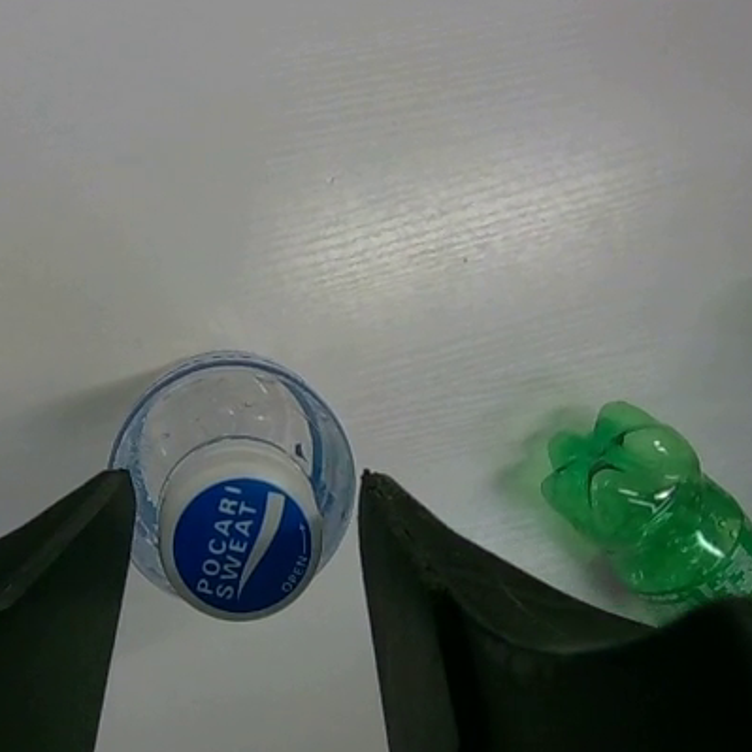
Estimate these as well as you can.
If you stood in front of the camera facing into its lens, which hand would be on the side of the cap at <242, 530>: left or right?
right
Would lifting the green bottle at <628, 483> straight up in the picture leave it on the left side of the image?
no
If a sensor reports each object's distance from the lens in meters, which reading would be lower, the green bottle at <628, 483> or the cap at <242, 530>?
the cap
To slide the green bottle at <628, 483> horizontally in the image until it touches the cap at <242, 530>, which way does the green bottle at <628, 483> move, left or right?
left
